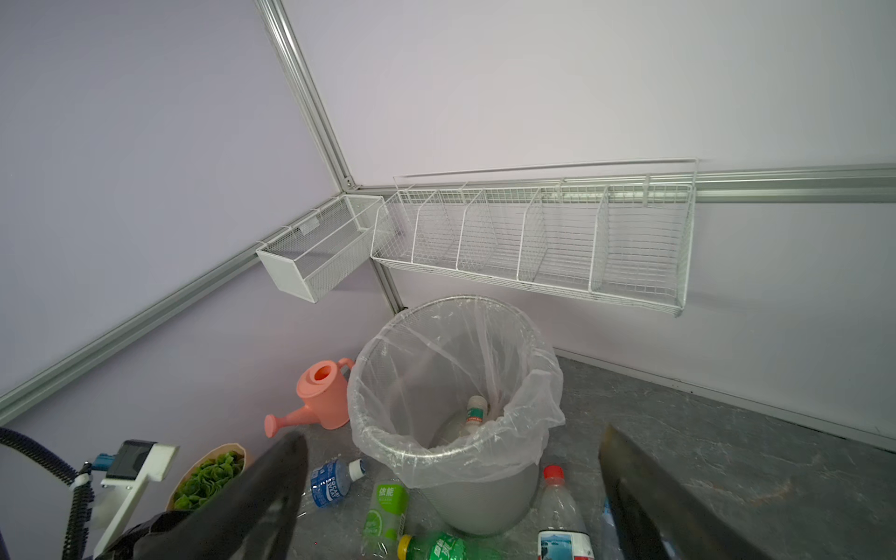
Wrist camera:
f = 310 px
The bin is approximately 276 millimeters in width.
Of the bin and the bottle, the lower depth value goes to the bin.
